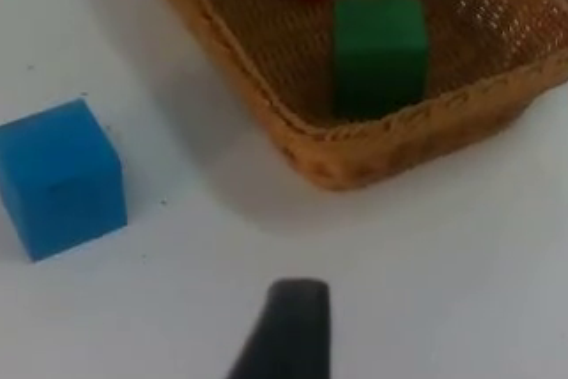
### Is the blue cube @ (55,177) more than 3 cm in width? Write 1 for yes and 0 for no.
1

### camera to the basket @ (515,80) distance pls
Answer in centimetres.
54.6 cm

